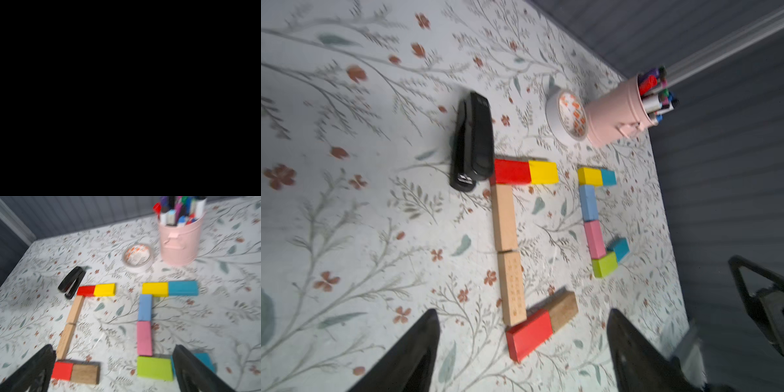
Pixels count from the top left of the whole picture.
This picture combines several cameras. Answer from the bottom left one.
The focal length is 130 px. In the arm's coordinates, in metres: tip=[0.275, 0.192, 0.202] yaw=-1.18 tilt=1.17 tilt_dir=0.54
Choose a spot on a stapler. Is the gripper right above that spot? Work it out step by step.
Stapler: at (72, 282)
Going straight down, the gripper lands at: (149, 374)
Offset right in the image: about -0.199 m
Offset up in the image: about 0.225 m
Image right, in the arm's axes = (cos(yaw), sin(yaw)) = (cos(-1.18), sin(-1.18)) = (0.381, -0.925)
Image up, in the arm's axes = (-sin(yaw), cos(yaw)) = (0.925, 0.381)
Move = offset right * image right + offset up * image up = -0.199 * (0.381, -0.925) + 0.225 * (0.925, 0.381) = (0.132, 0.270) m
New position = tip + move = (0.275, 0.192) + (0.132, 0.270) = (0.407, 0.462) m
Distance to move = sqrt(0.132^2 + 0.270^2) = 0.301 m
Lined up (within 0.02 m)? 0.301 >= 0.02, so no
